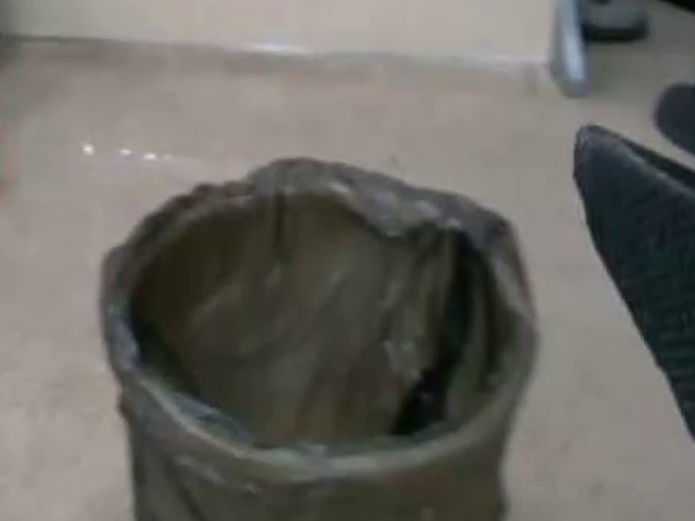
| trash can position in the image | column 320, row 394 |
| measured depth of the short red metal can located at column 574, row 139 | not in view |
